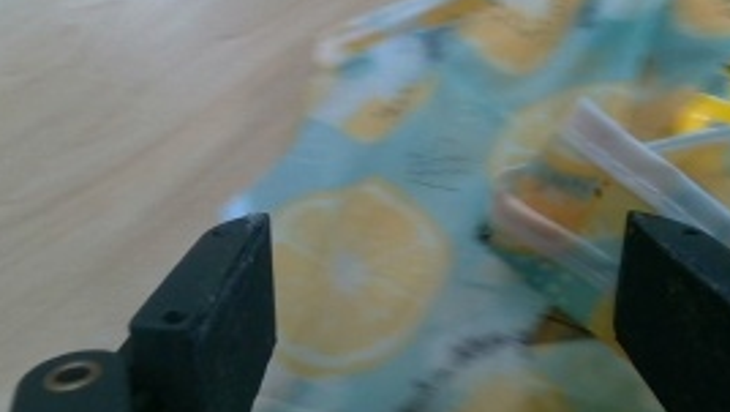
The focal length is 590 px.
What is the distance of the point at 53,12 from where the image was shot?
0.273 meters

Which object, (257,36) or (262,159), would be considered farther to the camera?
(257,36)

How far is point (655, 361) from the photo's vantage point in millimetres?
88

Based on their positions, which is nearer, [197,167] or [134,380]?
[134,380]

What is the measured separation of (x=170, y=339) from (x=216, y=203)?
0.174 metres

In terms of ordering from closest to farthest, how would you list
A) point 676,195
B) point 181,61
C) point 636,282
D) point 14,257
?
point 636,282
point 676,195
point 14,257
point 181,61

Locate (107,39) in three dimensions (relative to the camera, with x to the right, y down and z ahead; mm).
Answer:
(-115, -74, 270)

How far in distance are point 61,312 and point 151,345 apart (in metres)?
0.164

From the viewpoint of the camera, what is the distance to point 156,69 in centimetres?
26.5

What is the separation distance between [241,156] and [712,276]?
20.0cm

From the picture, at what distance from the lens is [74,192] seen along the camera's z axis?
0.232m

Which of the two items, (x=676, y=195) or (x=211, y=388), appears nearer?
(x=211, y=388)

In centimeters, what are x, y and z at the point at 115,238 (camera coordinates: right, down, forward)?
(-9.3, 1.2, 22.4)

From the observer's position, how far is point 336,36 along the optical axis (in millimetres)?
283

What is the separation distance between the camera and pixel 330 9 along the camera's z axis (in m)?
0.298

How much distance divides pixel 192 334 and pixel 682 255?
0.221 ft

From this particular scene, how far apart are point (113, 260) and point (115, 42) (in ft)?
0.350

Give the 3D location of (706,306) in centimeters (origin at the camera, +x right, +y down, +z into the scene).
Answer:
(4.5, 1.3, 7.6)

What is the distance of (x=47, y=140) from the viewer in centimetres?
24.1

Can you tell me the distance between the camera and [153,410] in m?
0.069

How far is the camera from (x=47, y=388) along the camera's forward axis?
0.063 m

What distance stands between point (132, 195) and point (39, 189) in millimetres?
34

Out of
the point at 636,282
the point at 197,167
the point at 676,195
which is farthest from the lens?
the point at 197,167
